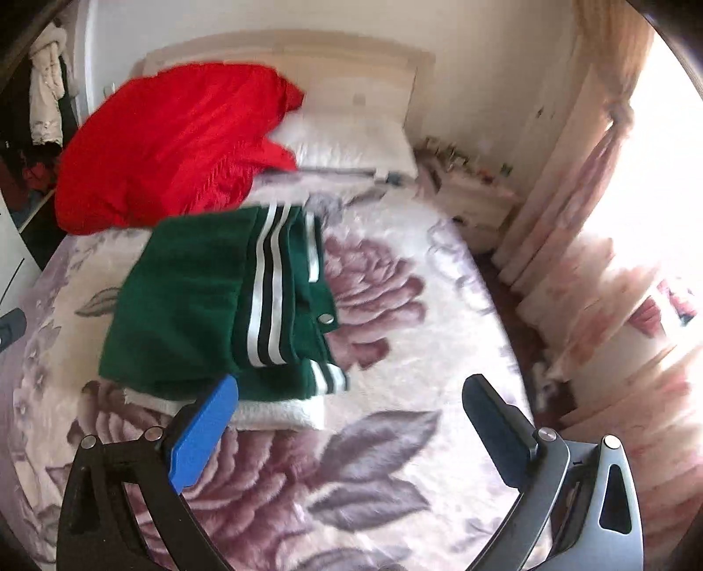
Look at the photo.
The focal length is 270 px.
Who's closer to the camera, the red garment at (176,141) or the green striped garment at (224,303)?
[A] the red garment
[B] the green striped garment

[B] the green striped garment

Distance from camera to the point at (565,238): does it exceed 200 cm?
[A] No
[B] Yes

[A] No

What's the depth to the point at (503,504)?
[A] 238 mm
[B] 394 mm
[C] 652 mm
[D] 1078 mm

[B] 394 mm

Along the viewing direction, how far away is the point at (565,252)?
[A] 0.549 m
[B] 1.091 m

[B] 1.091 m

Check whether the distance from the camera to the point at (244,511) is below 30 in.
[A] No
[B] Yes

[B] Yes

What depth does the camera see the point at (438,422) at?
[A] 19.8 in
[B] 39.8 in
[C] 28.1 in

[A] 19.8 in

